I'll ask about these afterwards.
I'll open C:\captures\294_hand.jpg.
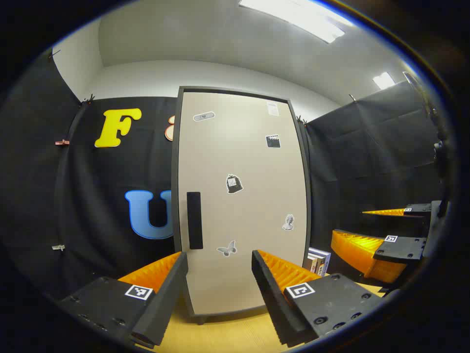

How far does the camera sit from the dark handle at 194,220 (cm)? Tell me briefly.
It's 31.1 centimetres away.

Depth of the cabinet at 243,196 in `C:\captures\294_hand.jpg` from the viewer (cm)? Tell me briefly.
That's 36.6 centimetres.

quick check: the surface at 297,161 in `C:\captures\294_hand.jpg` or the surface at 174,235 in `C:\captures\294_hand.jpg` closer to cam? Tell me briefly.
Should be the surface at 174,235 in `C:\captures\294_hand.jpg`.

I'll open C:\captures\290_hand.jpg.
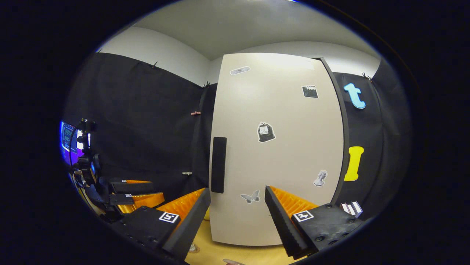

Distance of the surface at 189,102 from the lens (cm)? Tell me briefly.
About 118.6 centimetres from the camera.

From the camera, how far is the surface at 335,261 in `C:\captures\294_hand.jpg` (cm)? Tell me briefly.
62.7 centimetres, roughly.

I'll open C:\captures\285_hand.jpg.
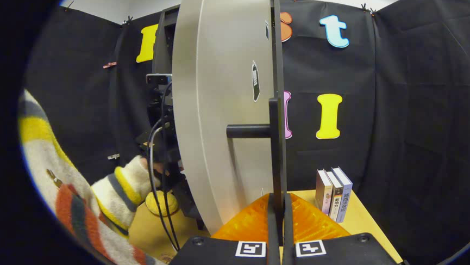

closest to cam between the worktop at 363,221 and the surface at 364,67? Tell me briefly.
It looks like the worktop at 363,221 is nearer.

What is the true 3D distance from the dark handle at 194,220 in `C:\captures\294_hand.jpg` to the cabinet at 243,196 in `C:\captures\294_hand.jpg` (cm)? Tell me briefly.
12.9 centimetres

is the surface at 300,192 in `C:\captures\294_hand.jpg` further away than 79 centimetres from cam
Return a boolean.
false

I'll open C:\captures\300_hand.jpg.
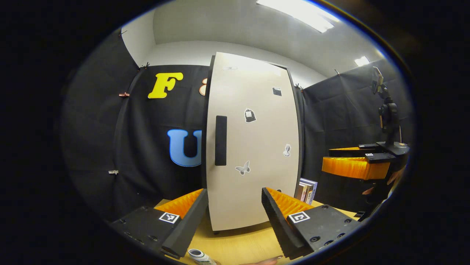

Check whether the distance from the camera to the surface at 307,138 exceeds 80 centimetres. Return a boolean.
true

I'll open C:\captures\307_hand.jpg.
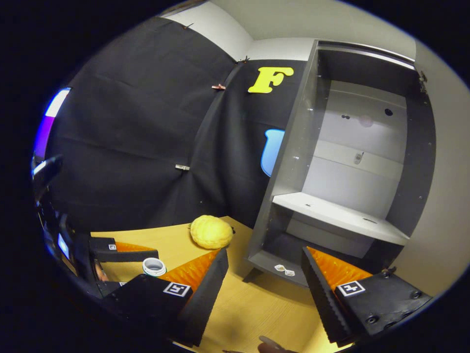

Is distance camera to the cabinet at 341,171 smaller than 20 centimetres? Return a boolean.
false

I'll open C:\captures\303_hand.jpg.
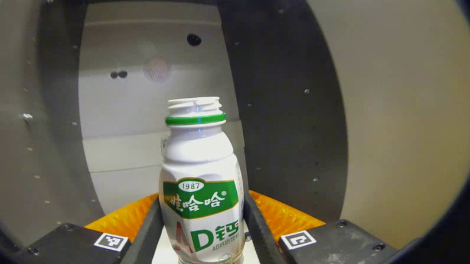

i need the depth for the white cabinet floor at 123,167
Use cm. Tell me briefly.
32.4 centimetres from the camera.

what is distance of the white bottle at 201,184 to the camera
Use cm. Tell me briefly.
Depth: 9.8 centimetres.

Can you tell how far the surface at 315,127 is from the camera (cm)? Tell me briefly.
About 27.0 centimetres from the camera.

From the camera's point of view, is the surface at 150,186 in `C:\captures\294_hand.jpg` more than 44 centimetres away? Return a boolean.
true

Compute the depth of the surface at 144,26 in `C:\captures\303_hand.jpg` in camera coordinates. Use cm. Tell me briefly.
31.2 centimetres from the camera.

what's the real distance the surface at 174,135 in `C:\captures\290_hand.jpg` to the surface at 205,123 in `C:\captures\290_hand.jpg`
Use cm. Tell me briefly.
Straight line: 33.5 centimetres.

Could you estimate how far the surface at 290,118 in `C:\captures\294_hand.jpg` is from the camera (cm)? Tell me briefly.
It's about 45.2 centimetres away.

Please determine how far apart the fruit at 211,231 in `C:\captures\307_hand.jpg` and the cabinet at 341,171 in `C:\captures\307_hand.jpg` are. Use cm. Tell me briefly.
My estimate is 52.8 centimetres.

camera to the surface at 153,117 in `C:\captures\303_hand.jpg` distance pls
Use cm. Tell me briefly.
The camera is 34.7 centimetres from the surface at 153,117 in `C:\captures\303_hand.jpg`.

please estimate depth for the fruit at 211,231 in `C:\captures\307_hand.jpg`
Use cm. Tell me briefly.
Around 52.9 centimetres.

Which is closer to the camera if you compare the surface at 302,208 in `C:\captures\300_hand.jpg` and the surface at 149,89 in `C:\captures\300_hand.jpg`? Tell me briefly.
The surface at 302,208 in `C:\captures\300_hand.jpg`, it seems.

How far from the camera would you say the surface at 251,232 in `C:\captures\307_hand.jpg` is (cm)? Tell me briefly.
Depth: 73.6 centimetres.

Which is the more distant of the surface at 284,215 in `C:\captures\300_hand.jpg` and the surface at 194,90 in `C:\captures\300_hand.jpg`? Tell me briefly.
I'd go with the surface at 194,90 in `C:\captures\300_hand.jpg`.

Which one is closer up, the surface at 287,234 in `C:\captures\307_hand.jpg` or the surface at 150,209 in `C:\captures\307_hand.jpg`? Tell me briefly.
The surface at 287,234 in `C:\captures\307_hand.jpg`, it seems.

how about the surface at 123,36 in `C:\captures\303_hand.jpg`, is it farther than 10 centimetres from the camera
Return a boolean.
true

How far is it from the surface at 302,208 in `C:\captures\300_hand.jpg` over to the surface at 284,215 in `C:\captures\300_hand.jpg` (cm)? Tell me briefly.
roughly 2.4 centimetres

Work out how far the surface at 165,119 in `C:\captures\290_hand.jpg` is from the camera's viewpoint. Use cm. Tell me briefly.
Somewhere near 95.7 centimetres.

